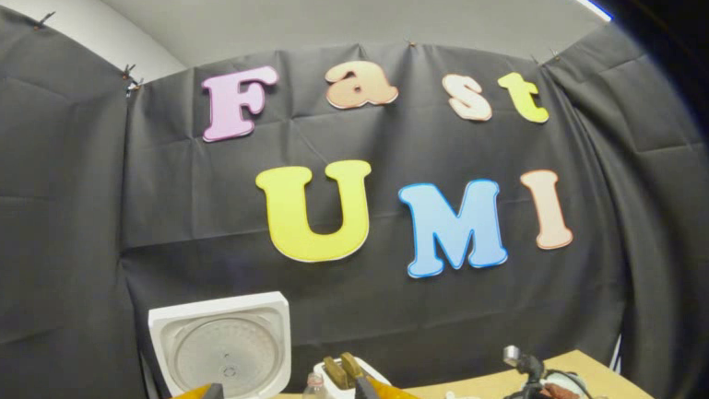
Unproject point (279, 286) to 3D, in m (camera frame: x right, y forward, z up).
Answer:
(-0.226, 0.846, -0.301)

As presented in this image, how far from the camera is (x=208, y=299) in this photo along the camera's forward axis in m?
0.800

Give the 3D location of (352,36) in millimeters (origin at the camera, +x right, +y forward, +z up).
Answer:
(84, 2179, 1597)

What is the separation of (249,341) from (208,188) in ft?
2.071

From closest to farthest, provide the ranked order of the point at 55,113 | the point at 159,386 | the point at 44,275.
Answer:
the point at 44,275, the point at 55,113, the point at 159,386

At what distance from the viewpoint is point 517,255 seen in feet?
3.052

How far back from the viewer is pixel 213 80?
3.275 ft

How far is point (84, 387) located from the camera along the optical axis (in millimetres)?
391

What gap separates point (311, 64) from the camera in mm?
1056

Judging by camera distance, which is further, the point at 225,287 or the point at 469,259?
the point at 469,259

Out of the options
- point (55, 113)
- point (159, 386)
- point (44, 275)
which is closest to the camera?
point (44, 275)

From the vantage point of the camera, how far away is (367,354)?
822mm

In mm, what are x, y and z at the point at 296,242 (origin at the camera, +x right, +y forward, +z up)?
(-177, 881, -150)

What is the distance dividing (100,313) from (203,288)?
0.369 m

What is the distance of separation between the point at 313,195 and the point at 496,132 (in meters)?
0.772

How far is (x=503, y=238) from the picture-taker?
3.093 ft

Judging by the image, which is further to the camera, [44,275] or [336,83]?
[336,83]

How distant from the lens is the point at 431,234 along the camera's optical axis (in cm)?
92.7

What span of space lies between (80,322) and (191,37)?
2.525 m

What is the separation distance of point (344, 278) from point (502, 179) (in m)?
0.703

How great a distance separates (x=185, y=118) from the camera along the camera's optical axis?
37.31 inches

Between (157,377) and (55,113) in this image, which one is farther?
(157,377)

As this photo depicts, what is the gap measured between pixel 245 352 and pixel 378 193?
66.6 centimetres
